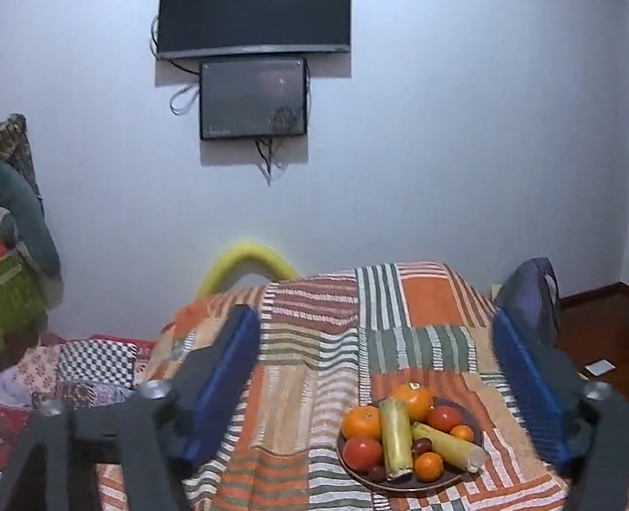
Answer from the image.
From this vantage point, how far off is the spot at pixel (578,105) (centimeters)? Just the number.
151.4
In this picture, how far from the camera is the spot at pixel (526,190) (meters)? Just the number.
1.614
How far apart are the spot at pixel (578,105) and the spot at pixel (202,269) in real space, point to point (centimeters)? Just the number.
190.4
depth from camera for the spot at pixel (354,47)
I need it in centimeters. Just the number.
134.9
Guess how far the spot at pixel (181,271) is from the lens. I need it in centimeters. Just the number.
154.1
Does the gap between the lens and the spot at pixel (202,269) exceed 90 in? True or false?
False
